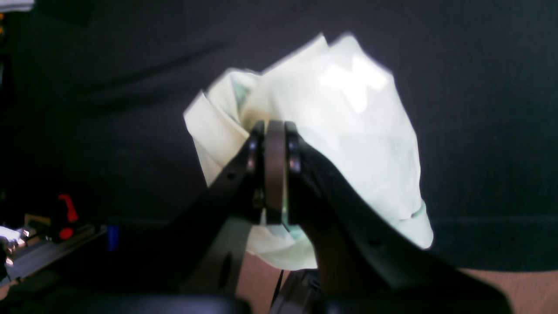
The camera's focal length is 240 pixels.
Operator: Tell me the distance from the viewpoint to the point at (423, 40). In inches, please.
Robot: 7.0
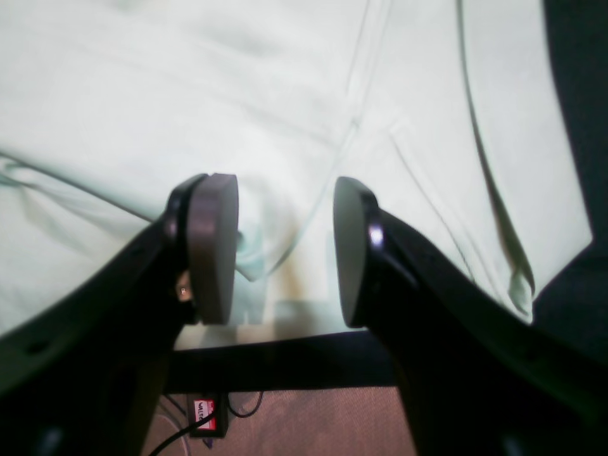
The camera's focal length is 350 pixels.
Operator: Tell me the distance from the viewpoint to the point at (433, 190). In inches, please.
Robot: 7.2
